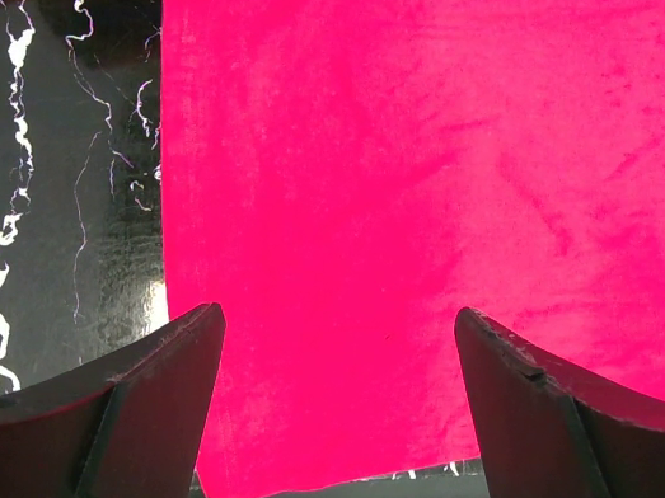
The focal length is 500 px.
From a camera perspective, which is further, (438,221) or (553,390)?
(438,221)

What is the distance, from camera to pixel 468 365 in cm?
13.6

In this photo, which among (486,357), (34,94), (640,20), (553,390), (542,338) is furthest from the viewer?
(640,20)

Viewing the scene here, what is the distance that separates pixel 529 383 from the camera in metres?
0.09

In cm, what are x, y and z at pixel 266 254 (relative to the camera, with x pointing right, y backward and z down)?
(-4.7, -35.4, 0.4)

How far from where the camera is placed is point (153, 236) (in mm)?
344

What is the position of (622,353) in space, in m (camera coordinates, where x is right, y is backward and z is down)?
(0.235, -0.391, 0.085)

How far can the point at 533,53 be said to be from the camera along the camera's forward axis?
39.8 centimetres

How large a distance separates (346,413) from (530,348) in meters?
0.27

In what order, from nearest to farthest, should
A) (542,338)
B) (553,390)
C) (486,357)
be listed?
1. (553,390)
2. (486,357)
3. (542,338)

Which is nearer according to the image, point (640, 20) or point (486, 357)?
point (486, 357)

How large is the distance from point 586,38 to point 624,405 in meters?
0.42

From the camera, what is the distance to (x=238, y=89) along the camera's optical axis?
1.178 feet

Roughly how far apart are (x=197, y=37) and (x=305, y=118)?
95 mm

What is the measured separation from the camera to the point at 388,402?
1.183 ft

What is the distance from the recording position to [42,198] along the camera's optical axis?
0.33m

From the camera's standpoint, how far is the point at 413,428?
36.2 centimetres

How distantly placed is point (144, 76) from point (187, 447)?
302mm

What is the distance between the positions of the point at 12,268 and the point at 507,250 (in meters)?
0.35

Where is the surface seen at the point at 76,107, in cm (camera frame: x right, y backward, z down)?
(-17.4, -34.1, -9.7)

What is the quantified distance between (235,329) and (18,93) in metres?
0.22

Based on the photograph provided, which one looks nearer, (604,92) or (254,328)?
(254,328)

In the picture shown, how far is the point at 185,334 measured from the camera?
4.58 inches
